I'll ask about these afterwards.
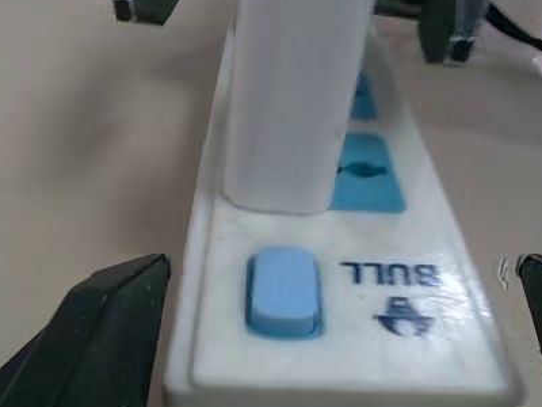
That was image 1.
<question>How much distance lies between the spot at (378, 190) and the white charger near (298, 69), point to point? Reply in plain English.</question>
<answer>The distance of the spot at (378, 190) from the white charger near (298, 69) is about 41 millimetres.</answer>
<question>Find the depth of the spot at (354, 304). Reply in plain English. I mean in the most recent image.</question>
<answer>In camera coordinates, the spot at (354, 304) has a depth of 96 millimetres.</answer>
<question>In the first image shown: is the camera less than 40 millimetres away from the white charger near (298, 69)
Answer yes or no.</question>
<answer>no</answer>
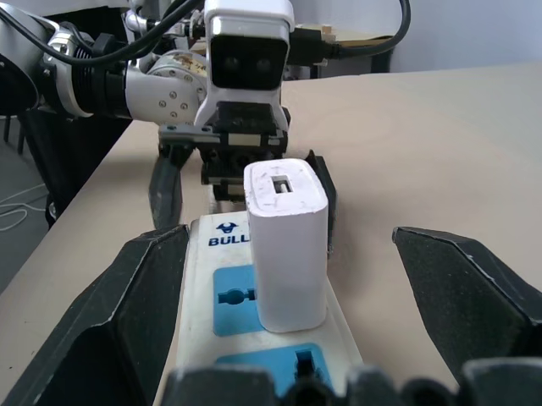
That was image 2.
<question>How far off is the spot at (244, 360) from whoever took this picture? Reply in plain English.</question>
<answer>The spot at (244, 360) lies at roughly 107 millimetres from the camera.</answer>
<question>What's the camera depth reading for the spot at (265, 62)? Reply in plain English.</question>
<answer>The spot at (265, 62) sits 182 millimetres from the camera.</answer>
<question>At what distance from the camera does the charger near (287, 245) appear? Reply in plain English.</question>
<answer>The distance from the camera to the charger near (287, 245) is 90 millimetres.</answer>
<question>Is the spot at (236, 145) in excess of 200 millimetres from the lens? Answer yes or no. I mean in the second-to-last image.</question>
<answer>no</answer>
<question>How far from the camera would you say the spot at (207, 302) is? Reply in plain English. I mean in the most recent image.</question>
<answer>The z-distance from the camera to the spot at (207, 302) is 126 millimetres.</answer>
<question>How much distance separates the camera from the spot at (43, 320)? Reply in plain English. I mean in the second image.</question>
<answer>Seen from the camera, the spot at (43, 320) lies at a depth of 166 millimetres.</answer>
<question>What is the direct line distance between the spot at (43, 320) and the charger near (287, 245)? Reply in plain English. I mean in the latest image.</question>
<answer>The real-world distance between the spot at (43, 320) and the charger near (287, 245) is approximately 148 millimetres.</answer>
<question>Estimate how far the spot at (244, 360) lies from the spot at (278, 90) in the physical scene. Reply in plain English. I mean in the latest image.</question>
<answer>The vector from the spot at (278, 90) to the spot at (244, 360) has a length of 154 millimetres.</answer>
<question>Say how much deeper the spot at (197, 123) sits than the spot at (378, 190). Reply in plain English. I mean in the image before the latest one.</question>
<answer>The spot at (197, 123) is farther from the camera than the spot at (378, 190) by 78 millimetres.</answer>
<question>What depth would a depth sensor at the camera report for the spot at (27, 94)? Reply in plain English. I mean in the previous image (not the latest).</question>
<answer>The spot at (27, 94) sits 207 millimetres from the camera.</answer>
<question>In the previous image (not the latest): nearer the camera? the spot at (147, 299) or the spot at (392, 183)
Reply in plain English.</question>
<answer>For the spot at (147, 299) versus the spot at (392, 183), closer to the camera is the spot at (147, 299).</answer>
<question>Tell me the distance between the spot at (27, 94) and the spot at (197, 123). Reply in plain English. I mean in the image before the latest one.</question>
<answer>The estimated distance from the spot at (197, 123) to the spot at (27, 94) is 66 millimetres.</answer>
